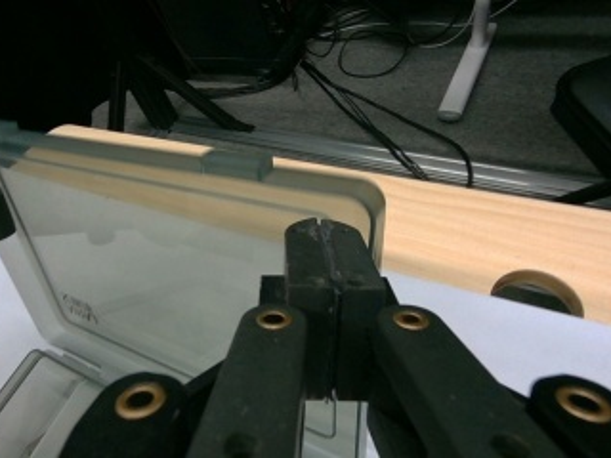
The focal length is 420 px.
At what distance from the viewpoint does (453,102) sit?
1.256 metres

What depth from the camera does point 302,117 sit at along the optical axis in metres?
1.415

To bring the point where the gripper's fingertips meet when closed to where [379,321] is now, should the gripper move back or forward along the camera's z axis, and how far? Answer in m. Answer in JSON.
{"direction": "back", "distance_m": 0.040}

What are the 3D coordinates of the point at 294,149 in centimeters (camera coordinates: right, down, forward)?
(-3.5, -25.3, 132.6)

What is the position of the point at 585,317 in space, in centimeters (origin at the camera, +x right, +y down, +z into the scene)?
(16.2, 5.2, 24.9)

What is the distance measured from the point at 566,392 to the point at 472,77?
4.680ft

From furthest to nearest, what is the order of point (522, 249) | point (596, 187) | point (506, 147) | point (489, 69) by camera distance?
1. point (489, 69)
2. point (506, 147)
3. point (596, 187)
4. point (522, 249)

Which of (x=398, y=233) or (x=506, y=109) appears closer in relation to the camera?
(x=398, y=233)

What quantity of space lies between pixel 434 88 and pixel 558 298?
122.6 cm

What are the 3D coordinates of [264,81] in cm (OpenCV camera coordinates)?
(-15.3, -54.5, 151.9)

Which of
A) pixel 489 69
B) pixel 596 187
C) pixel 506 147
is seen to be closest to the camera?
pixel 596 187

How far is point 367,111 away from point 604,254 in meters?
1.165

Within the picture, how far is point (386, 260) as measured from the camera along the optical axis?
29.8cm

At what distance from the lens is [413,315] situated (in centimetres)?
7.4

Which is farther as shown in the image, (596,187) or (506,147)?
(506,147)

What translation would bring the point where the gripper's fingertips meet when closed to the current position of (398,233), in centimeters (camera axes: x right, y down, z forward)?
(6.5, -0.3, 19.7)

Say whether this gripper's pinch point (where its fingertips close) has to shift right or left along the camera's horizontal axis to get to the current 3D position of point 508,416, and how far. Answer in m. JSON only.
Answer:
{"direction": "right", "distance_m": 0.022}

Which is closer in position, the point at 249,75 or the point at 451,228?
the point at 451,228

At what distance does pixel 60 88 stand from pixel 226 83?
1.925ft

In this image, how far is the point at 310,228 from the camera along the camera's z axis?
0.107m

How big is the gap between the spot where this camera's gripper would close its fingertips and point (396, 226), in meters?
0.212

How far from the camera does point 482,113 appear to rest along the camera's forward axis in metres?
1.254

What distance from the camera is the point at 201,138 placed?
1460 mm

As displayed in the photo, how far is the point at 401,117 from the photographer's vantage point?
1.307m

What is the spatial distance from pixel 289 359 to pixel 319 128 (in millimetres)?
1346

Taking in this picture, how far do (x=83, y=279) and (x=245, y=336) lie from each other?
0.187 m

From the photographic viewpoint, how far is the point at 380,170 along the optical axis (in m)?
1.206
